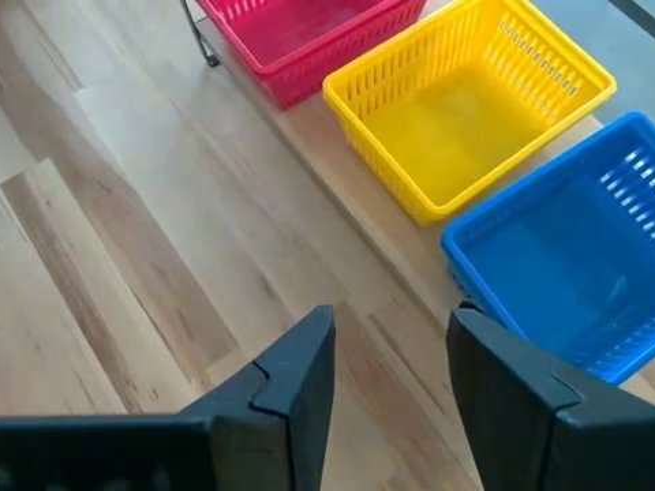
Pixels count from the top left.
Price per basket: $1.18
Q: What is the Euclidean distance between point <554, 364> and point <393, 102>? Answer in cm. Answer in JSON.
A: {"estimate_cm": 28.9}
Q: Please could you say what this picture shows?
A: An open, dark two-jawed gripper is seen above a wood-look floor, near a row of pinkish-red, yellow and blue plastic baskets.
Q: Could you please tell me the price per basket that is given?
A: $1.18 per basket
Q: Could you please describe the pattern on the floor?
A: The floor has a wood-plank pattern with grain in light and darker brown tones.
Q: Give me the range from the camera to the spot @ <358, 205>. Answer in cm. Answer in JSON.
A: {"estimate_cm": 32.0}
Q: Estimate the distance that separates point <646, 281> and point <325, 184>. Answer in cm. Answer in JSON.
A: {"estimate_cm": 23.5}
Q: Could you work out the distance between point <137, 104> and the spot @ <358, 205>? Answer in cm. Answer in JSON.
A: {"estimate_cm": 23.1}
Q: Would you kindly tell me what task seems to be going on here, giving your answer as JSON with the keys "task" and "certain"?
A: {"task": "possibly sorting or placing items into baskets, though the gripper appears to be open and empty", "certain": false}
